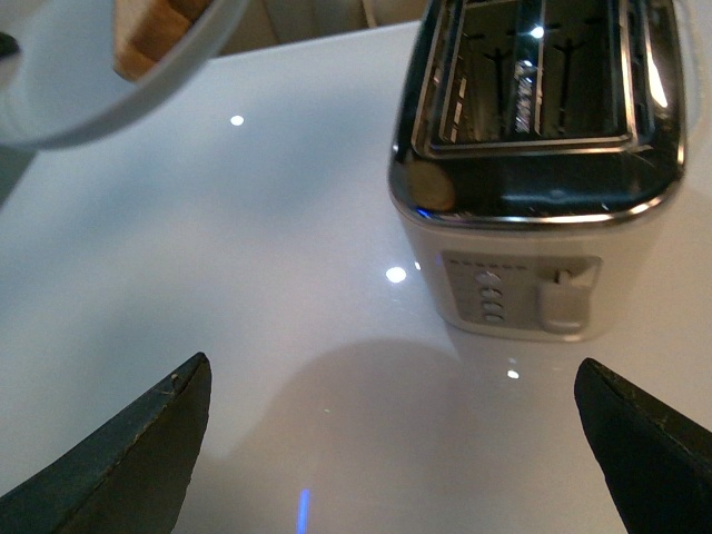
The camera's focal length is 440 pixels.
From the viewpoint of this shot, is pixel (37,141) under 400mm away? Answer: Yes
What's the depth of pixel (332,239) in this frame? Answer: 482mm
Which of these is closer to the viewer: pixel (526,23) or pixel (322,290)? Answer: Pixel (526,23)
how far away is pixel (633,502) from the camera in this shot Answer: 82mm
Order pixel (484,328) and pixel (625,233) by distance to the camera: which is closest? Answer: Pixel (625,233)
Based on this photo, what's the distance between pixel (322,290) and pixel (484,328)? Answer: 173mm
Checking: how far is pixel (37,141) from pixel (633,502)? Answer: 277mm
